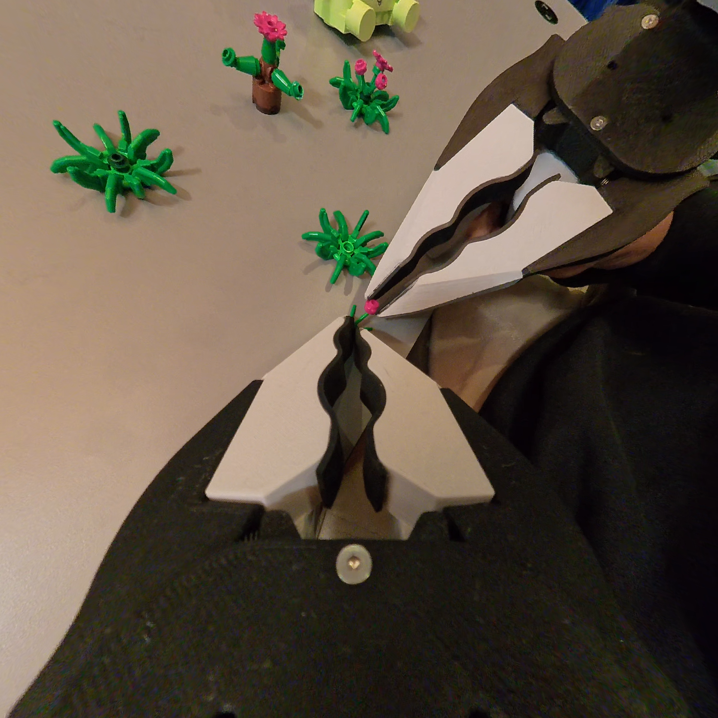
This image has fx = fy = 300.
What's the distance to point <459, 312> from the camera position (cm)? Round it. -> 19
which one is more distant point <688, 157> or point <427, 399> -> point <688, 157>
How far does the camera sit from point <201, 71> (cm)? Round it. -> 17
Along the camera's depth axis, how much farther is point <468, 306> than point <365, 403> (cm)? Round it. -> 8
